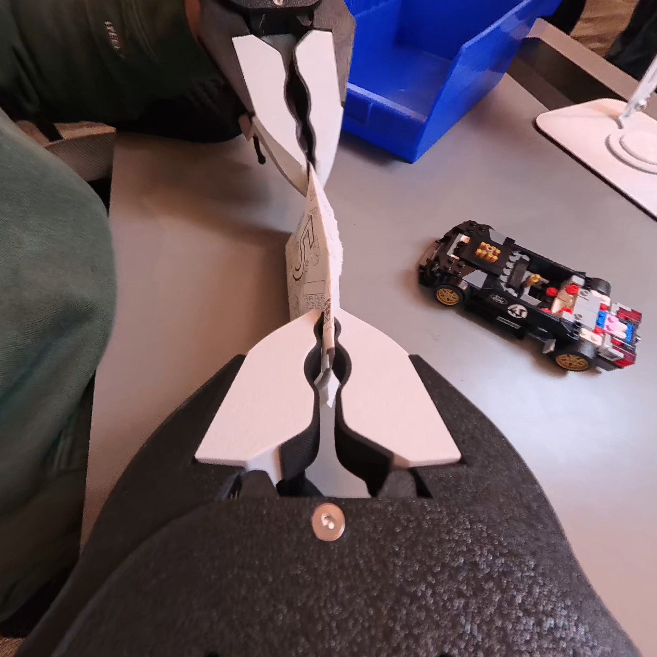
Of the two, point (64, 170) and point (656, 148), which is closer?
point (64, 170)

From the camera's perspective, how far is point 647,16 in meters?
1.11

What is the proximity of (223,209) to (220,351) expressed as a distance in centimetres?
15.1

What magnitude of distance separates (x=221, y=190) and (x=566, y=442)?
360 mm

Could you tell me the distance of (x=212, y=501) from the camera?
56 millimetres

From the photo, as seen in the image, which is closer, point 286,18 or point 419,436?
point 419,436

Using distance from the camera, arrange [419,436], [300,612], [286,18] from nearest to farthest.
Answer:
[300,612], [419,436], [286,18]

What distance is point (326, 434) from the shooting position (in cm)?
18.1

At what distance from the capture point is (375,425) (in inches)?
2.82

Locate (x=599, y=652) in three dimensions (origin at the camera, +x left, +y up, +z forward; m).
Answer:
(-0.037, -0.044, 0.038)

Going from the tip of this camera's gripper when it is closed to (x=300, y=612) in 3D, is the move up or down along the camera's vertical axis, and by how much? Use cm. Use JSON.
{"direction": "down", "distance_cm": 4.9}

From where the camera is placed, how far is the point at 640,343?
0.22 meters

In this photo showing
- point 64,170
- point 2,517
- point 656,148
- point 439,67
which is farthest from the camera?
point 439,67

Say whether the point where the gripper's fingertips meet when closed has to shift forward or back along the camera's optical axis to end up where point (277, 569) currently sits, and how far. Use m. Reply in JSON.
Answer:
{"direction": "back", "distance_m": 0.100}

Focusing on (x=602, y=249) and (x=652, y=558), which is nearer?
(x=652, y=558)

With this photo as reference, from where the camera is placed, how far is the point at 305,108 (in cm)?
18.7

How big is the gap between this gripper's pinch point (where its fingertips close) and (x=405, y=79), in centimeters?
45.1

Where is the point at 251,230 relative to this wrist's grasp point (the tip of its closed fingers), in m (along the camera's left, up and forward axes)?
(0.072, 0.084, 0.115)

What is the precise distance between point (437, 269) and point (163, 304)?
0.719ft

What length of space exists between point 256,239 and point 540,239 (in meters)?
0.27

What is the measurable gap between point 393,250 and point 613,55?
1911 millimetres

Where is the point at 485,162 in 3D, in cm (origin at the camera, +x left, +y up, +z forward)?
(-18.3, 19.3, 32.2)

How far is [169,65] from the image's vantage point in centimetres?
24.6

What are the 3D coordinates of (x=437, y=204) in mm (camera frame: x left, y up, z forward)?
(-113, 128, 286)

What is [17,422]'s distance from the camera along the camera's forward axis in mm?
148

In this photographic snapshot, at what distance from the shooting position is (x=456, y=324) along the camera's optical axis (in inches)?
8.75

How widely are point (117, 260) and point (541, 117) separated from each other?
1.725 feet
